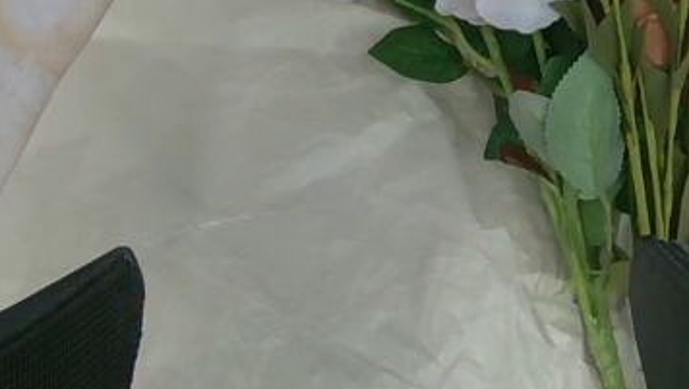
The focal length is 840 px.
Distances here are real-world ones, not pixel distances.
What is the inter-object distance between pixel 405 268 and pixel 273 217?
57 millimetres

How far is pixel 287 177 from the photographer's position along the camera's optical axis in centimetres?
34.3

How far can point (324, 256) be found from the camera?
1.119ft

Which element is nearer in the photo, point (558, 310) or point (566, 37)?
point (566, 37)

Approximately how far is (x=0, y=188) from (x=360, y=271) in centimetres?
14.5

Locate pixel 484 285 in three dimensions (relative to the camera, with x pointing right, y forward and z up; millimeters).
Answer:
(58, 340, -37)

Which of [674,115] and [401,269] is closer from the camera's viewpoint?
[674,115]

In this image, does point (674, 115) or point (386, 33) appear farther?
point (386, 33)

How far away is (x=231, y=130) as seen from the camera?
0.34m

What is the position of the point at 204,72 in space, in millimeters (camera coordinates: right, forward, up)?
(-57, 344, 50)

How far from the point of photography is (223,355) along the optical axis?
33.3 cm

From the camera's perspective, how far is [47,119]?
337 mm

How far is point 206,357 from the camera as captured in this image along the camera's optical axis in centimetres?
33.2

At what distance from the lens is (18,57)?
1.115 ft

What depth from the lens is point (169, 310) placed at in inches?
13.11

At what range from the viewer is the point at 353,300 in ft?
1.11

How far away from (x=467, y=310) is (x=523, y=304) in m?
0.02

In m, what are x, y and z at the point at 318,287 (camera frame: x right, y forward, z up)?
(-0.010, 0.339, -0.037)

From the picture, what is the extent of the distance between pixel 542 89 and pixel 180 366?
17.4cm
